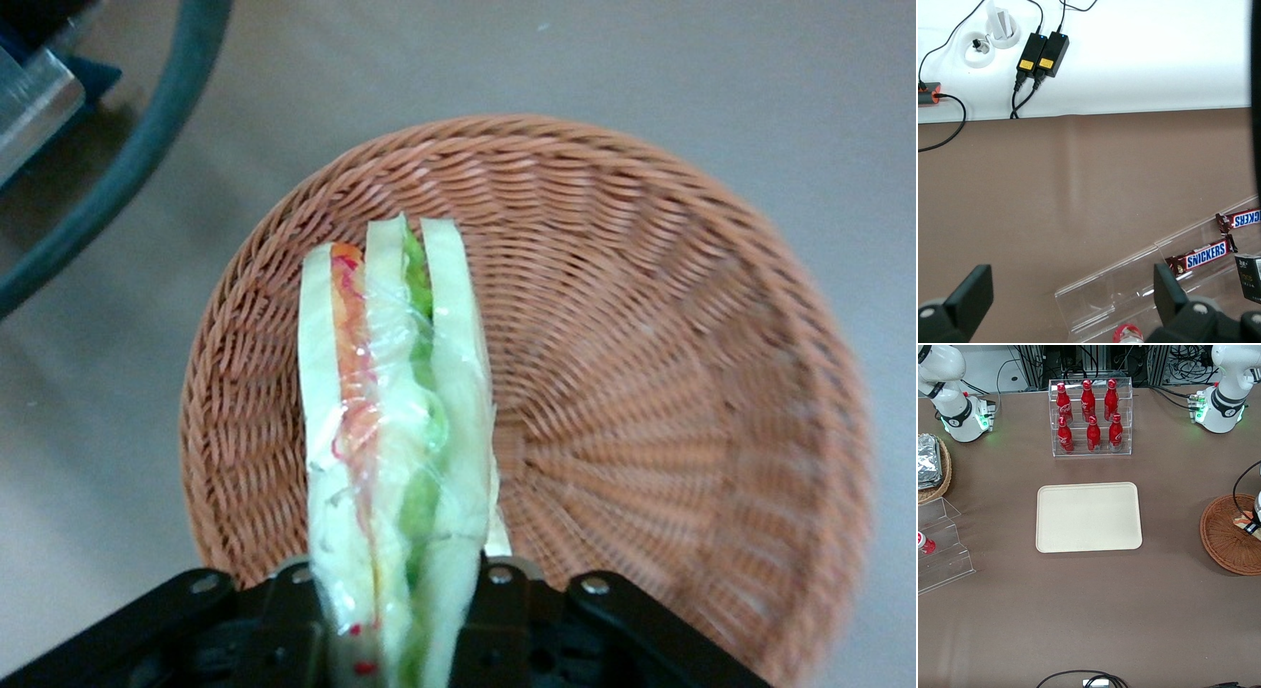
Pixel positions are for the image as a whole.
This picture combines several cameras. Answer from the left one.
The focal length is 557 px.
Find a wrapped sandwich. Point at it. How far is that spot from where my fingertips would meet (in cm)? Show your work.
Where the fingertips would meet: at (421, 530), depth: about 16.3 cm
Wrapped sandwich: at (388, 457), depth: about 11.2 cm
Ahead = object depth - fingertip depth = 11.2 - 16.3 = -5.1 cm
Right of the fingertips: about -0.3 cm
Down from the fingertips: about -3.1 cm
Total distance = sqrt(ahead^2 + right^2 + down^2) = sqrt((-5.1)^2 + (-0.3)^2 + (-3.1)^2) = 6.0 cm
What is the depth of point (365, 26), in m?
0.290
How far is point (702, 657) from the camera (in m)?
0.091
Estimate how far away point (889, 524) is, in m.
0.251
